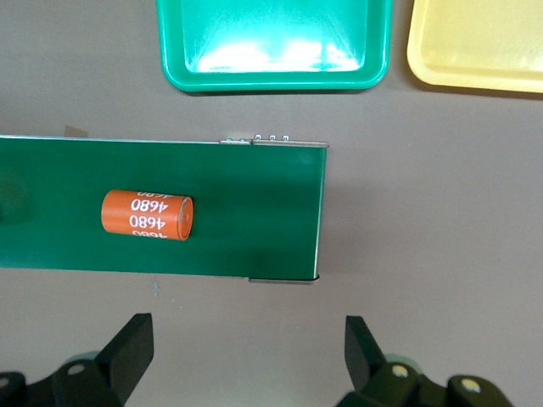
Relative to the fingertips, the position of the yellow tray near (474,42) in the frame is higher.
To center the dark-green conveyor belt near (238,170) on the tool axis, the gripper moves 24 mm to the left and 75 mm up.
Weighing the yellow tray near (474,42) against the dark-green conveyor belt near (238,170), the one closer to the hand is the dark-green conveyor belt.
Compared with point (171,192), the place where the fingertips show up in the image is lower.
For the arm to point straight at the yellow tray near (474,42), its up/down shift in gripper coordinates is 220 mm up.
